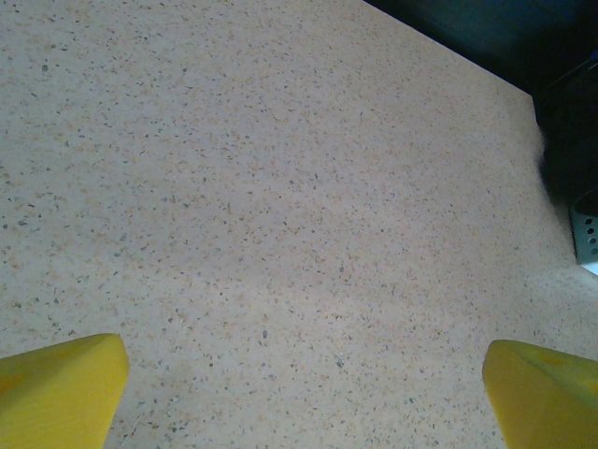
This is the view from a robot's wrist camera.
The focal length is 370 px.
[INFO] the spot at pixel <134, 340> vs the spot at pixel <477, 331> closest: spot at pixel <134, 340>
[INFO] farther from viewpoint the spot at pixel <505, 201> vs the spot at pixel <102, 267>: spot at pixel <505, 201>
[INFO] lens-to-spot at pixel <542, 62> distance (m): 0.550
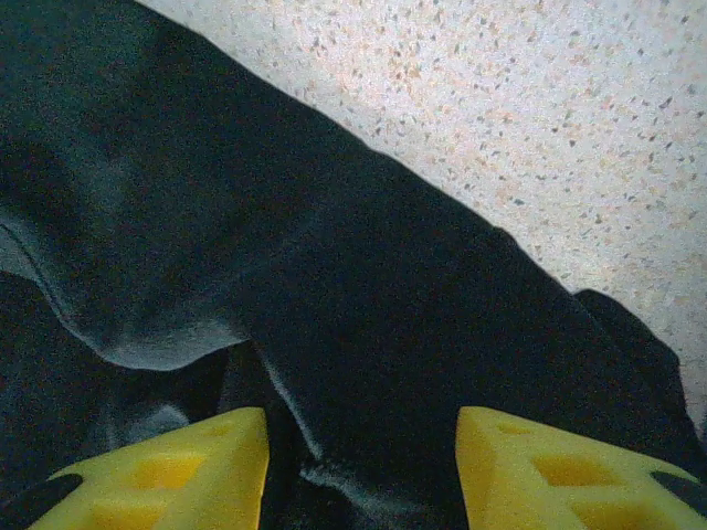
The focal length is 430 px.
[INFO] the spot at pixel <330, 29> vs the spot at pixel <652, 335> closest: spot at pixel <652, 335>
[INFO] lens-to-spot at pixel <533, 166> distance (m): 0.172
